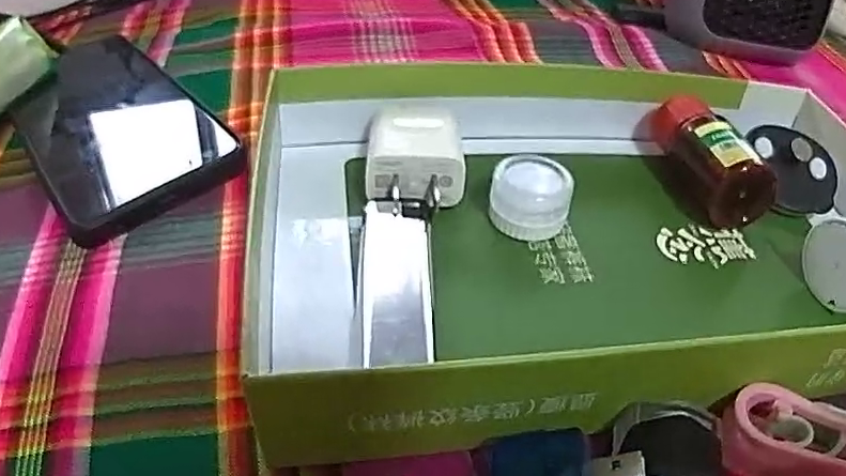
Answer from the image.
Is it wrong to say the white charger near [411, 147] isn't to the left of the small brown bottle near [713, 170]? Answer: yes
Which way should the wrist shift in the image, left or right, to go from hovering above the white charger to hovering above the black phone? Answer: left
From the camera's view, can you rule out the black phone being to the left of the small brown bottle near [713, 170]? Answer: no
